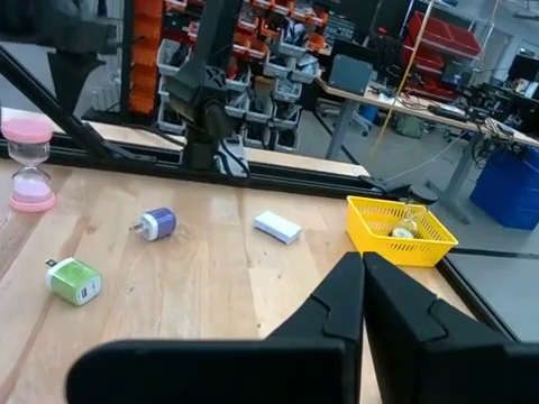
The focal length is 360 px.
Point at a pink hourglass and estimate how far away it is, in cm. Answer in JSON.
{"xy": [27, 132], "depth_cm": 38.7}
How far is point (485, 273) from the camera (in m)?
2.271
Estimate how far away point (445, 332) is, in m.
0.060
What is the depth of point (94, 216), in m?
0.453
